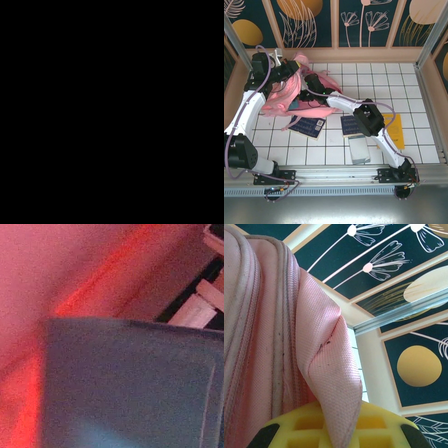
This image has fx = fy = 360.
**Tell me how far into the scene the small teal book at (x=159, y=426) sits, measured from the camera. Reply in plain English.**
That's 7.8 cm.

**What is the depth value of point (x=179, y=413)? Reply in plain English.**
Looks like 7.5 cm.

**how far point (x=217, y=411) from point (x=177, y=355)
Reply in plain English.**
roughly 1.4 cm

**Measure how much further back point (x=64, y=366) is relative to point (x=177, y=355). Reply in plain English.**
My estimate is 2.0 cm.

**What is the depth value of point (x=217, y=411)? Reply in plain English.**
Approximately 7.2 cm.

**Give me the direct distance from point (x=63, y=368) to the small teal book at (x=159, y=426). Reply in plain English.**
My estimate is 3.2 cm.

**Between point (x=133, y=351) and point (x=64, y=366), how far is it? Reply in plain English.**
About 2.3 cm apart.

